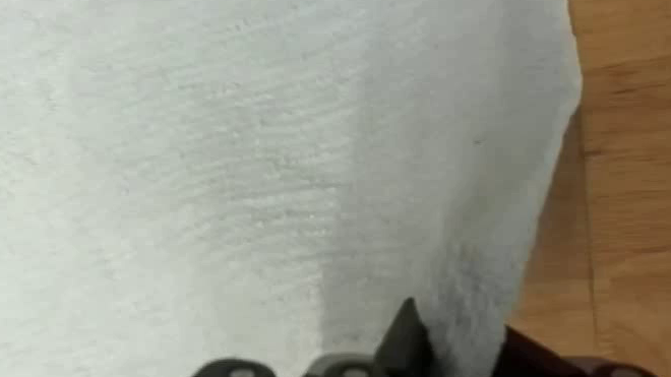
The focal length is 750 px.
the spot at (643, 328) camera depth ... 0.28 metres
the spot at (69, 346) → the spot at (569, 321) length ... 0.19 metres
the spot at (373, 295) depth estimate ... 0.23 metres
the spot at (69, 346) camera range ... 0.27 metres
measured depth of the spot at (258, 96) ... 0.24 metres
spatial distance the spot at (643, 328) to the spot at (55, 346) ... 0.22 metres
